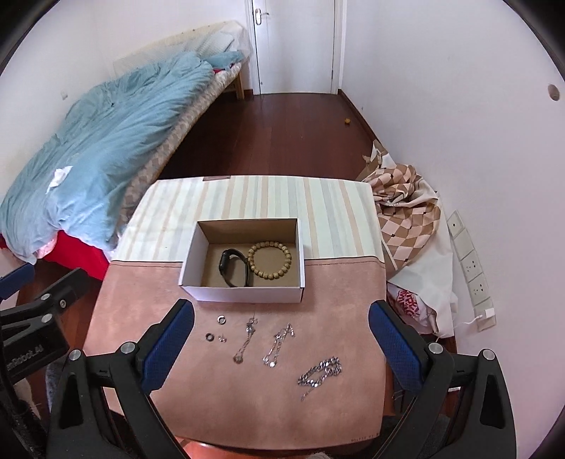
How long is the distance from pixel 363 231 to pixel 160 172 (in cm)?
69.8

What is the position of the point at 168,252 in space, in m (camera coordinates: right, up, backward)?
(-0.230, -0.025, -0.404)

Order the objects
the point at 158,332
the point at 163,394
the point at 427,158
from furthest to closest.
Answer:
1. the point at 427,158
2. the point at 163,394
3. the point at 158,332

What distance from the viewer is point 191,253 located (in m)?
0.331

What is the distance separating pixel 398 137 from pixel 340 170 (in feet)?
1.344

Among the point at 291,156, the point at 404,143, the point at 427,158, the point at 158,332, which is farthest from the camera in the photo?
the point at 291,156

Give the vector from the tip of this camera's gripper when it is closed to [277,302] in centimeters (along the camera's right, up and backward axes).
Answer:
(-0.7, -6.4, -21.0)

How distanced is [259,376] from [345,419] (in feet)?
0.494

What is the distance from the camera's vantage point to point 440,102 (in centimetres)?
56.8

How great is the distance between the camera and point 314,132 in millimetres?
1466

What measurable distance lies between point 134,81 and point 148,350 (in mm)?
2093

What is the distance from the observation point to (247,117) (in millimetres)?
1656

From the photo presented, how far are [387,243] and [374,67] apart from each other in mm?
1281

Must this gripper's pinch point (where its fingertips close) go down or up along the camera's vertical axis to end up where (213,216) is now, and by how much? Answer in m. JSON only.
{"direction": "up", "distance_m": 0.086}

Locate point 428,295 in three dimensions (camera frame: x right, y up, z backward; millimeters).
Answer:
(463, -175, -556)

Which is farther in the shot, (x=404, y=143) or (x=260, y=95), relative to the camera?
(x=260, y=95)

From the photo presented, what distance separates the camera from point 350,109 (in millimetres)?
1740

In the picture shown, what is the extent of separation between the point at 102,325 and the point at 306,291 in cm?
41.8

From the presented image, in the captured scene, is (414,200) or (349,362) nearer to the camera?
(349,362)

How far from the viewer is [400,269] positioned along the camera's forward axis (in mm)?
683

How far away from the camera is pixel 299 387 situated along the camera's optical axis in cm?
26.6

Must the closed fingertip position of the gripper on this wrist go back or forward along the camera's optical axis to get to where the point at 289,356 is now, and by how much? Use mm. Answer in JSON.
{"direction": "forward", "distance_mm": 165}

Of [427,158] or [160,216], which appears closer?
[160,216]

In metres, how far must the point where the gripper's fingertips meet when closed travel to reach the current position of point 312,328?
0.219

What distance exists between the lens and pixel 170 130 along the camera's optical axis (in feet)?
2.267

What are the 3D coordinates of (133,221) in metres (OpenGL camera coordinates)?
(-0.370, 0.047, -0.456)

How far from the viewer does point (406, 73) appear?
28.65 inches
